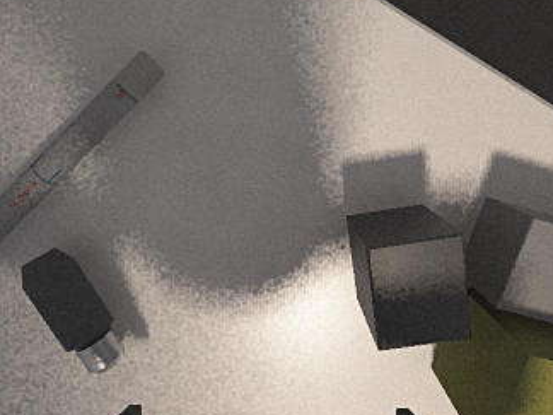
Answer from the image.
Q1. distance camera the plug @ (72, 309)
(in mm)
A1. 158 mm

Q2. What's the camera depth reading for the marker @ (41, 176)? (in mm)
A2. 155 mm

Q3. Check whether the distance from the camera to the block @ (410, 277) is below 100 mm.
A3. no

